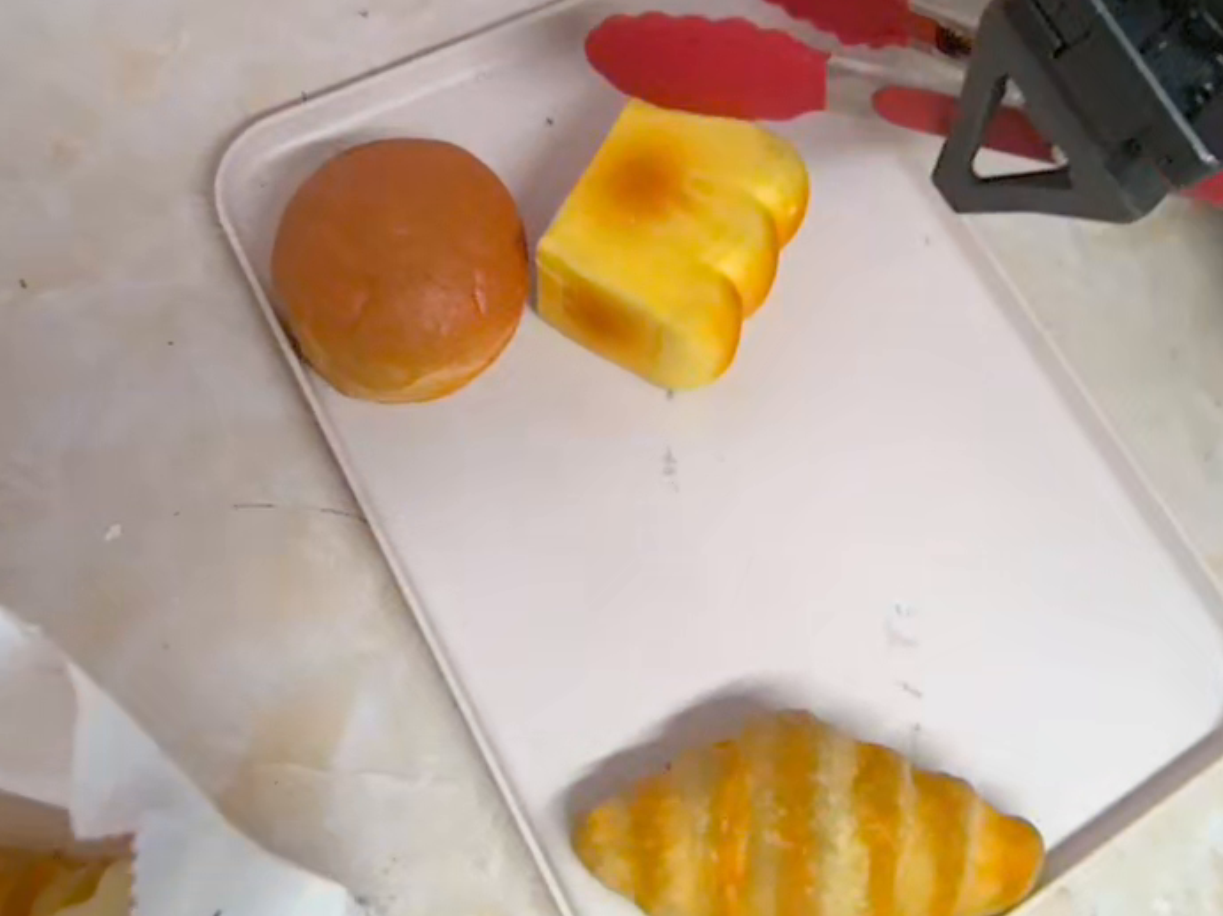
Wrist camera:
### For this image, determine the depth of the brown bun.
42.2 centimetres

### How wide do my fingers need to spread to hold the brown bun?
9.1 centimetres

